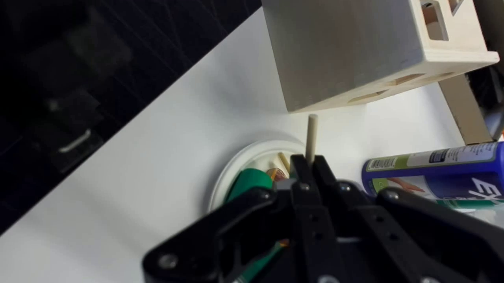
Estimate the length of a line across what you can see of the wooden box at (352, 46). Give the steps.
Physical size ≈ 20.3 cm
Endpoints: (275, 56), (481, 32)
Apparent size = √((481 - 275)² + (56 - 32)²) = 207 px
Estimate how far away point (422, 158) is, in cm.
30.0
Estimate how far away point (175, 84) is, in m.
0.246
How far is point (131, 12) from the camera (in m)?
1.017
